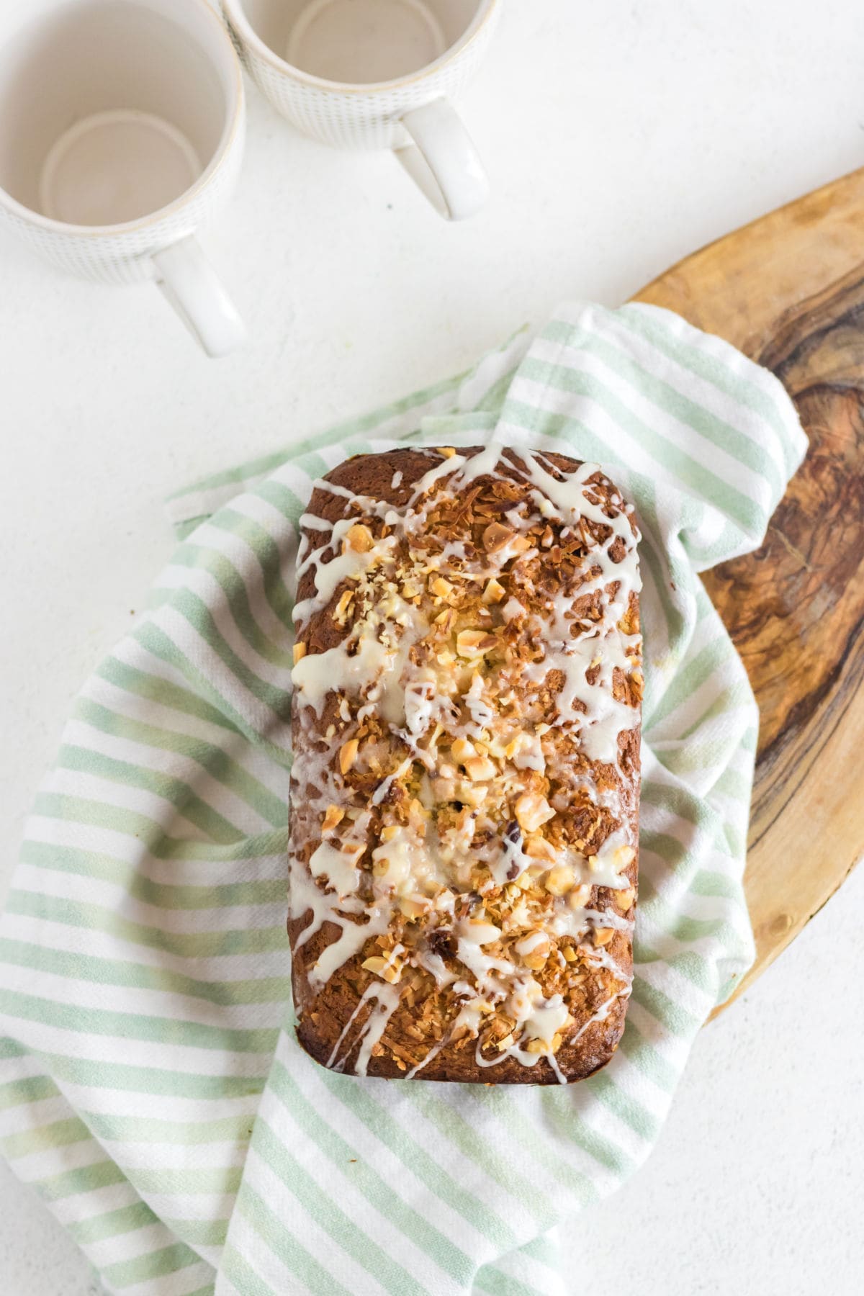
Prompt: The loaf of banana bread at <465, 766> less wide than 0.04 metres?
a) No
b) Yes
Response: a)

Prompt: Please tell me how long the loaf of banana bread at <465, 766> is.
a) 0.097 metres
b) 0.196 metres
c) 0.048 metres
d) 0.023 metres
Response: b)

